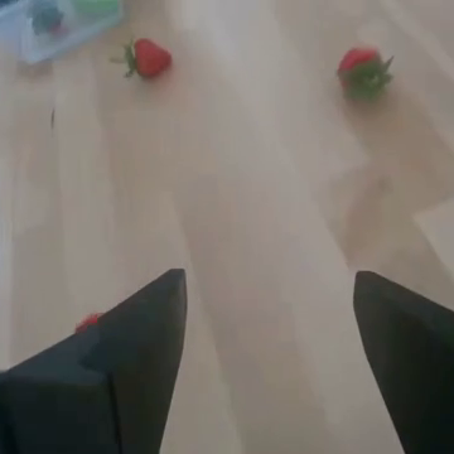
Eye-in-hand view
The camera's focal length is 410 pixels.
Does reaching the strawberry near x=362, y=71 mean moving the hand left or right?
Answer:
Right, judging by the image.
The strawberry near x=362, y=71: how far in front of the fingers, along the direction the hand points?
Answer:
22.0 cm ahead.
